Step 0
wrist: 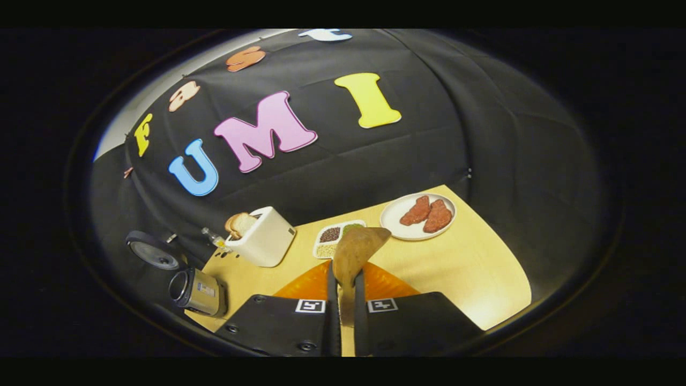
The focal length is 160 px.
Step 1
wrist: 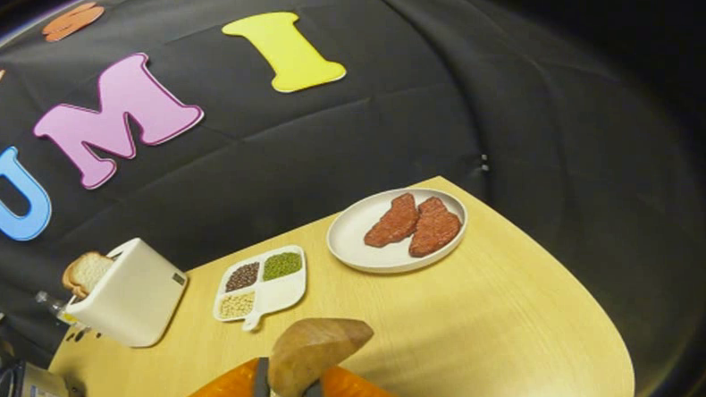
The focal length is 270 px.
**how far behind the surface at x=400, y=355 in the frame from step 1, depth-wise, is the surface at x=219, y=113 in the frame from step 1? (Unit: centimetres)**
around 24.8 cm

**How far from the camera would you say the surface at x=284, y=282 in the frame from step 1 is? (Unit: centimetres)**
around 33.3 cm

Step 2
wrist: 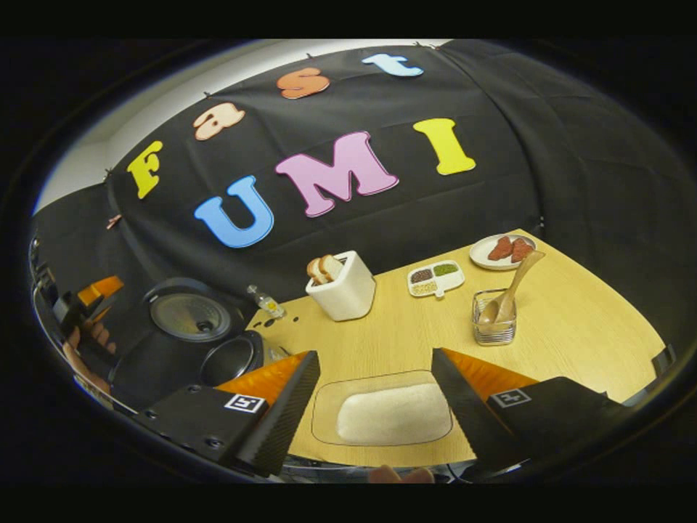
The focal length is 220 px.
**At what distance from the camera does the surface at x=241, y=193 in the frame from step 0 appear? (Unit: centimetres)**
around 60.9 cm

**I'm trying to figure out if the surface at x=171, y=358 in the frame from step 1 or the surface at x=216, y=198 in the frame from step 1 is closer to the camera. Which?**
the surface at x=171, y=358 in the frame from step 1

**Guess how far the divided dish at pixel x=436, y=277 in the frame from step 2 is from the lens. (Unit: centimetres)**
around 58.4 cm

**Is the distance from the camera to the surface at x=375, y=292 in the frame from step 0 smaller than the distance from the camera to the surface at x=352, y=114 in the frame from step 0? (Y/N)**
Y

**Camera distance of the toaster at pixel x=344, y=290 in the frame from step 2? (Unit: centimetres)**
around 56.0 cm

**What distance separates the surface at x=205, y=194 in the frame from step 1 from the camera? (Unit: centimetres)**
around 51.3 cm

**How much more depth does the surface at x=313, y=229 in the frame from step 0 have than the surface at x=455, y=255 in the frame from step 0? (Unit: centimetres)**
around 30.1 cm

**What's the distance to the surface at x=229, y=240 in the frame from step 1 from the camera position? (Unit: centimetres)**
around 57.6 cm

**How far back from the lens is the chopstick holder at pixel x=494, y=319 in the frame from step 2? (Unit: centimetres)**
around 28.8 cm

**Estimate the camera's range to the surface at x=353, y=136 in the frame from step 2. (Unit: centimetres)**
around 61.1 cm

